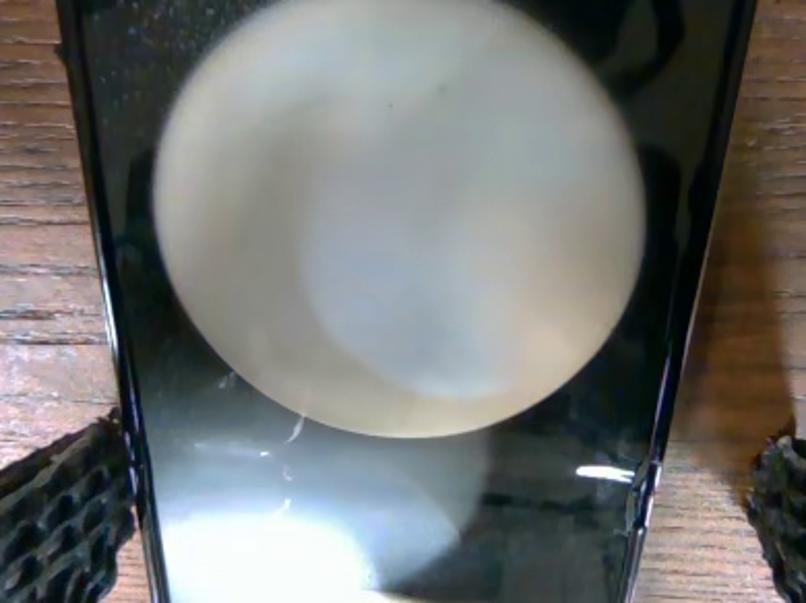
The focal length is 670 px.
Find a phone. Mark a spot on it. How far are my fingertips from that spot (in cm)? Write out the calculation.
Where the fingertips would meet: pixel (453, 470), depth ≈ 9.5 cm
Phone: pixel (300, 511), depth ≈ 10.2 cm
Forward = object depth - fingertip depth = 10.2 - 9.5 = 0.7 cm
Right of the fingertips ≈ -2.3 cm
Down from the fingertips ≈ 0.9 cm
Straight-line distance = sqrt(forward^2 + right^2 + down^2) = sqrt(0.7^2 + (-2.3)^2 + 0.9^2) = 2.6 cm
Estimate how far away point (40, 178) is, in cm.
8.4
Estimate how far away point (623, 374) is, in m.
0.09
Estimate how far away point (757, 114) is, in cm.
8.0
